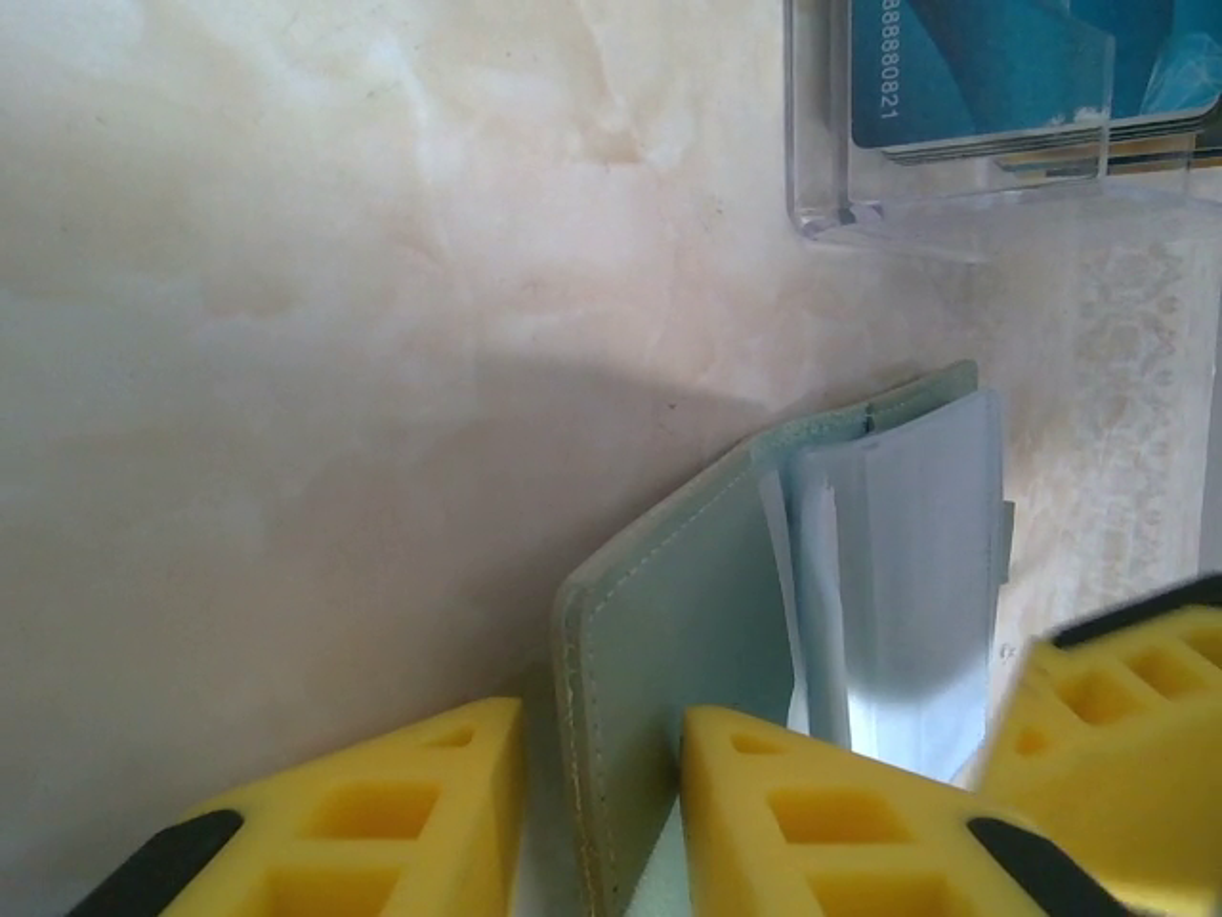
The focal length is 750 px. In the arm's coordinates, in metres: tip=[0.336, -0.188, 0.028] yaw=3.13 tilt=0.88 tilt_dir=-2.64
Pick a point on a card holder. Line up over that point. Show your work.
Card holder: pixel (669, 625)
Going straight down, the gripper lands at: (604, 739)
Gap right in the picture ≈ 0.008 m
Gap up in the picture ≈ 0.013 m
Picture right, in the arm's axes = (cos(yaw), sin(yaw)) = (cos(3.13), sin(3.13)) = (-1.000, 0.012)
Picture up, in the arm's axes = (-sin(yaw), cos(yaw)) = (-0.012, -1.000)
Move = gap right × picture right + gap up × picture up = 0.008 × (-1.000, 0.012) + 0.013 × (-0.012, -1.000) = (-0.008, -0.013) m
Goal = tip + move = (0.336, -0.188) + (-0.008, -0.013) = (0.328, -0.201) m
Length of the move = √((-0.008)² + (-0.013)²) = 0.015 m
Lined up before the move (within 0.02 m)? 0.015 < 0.02, so yes
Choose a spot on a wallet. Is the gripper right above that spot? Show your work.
Wallet: pixel (808, 591)
Going straight down, the gripper lands at: (604, 739)
Gap right in the picture ≈ 0.061 m
Gap up in the picture ≈ 0.008 m
Picture right, in the arm's axes = (cos(yaw), sin(yaw)) = (cos(3.13), sin(3.13)) = (-1.000, 0.012)
Picture up, in the arm's axes = (-sin(yaw), cos(yaw)) = (-0.012, -1.000)
Move = gap right × picture right + gap up × picture up = 0.061 × (-1.000, 0.012) + 0.008 × (-0.012, -1.000) = (-0.061, -0.007) m
Goal = tip + move = (0.336, -0.188) + (-0.061, -0.007) = (0.275, -0.195) m
Length of the move = √((-0.061)² + (-0.007)²) = 0.061 m
Lined up (within 0.02 m)? 0.061 ≥ 0.02, so no
